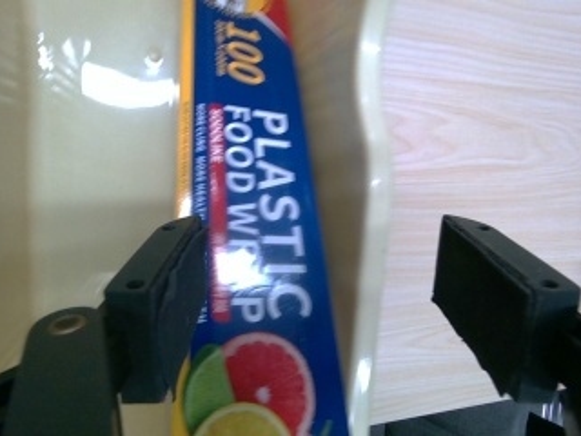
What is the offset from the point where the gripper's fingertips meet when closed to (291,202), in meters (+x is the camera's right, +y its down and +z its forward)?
(-0.007, -0.013, 0.035)

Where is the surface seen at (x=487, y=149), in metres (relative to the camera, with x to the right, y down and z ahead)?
(0.165, -0.057, 0.333)

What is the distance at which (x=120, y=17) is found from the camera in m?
0.233

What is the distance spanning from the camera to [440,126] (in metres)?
0.315

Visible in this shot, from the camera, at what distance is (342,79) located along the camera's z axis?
0.146 metres

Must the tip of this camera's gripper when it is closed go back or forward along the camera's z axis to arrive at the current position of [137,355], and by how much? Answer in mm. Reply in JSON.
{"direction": "back", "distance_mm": 43}

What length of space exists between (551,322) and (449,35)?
0.955 feet

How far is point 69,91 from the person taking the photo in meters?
0.230

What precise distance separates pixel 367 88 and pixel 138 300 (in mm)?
107

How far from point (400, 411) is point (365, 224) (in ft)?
0.934

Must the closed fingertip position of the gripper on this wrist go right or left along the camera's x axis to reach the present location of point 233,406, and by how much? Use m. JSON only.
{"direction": "left", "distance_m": 0.025}

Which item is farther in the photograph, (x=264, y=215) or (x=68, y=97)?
(x=68, y=97)

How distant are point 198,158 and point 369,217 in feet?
0.215

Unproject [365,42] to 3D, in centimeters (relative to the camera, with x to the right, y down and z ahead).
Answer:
(2.6, -6.1, 13.8)

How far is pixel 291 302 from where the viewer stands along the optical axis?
0.136m

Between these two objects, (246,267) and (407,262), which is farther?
(407,262)

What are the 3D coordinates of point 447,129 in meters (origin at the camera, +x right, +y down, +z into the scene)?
(0.126, -0.070, 0.317)

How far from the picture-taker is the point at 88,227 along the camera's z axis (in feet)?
0.803

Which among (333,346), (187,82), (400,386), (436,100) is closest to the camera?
(333,346)

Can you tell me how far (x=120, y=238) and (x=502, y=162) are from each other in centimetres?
30.9

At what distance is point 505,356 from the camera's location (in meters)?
0.078

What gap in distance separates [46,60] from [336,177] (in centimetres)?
19.2

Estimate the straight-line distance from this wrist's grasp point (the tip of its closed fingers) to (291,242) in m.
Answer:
0.030

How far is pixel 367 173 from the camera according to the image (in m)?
0.131

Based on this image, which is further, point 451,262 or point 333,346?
point 333,346

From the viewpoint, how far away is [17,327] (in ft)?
0.740

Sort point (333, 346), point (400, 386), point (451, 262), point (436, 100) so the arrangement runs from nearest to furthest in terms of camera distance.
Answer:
point (451, 262), point (333, 346), point (436, 100), point (400, 386)
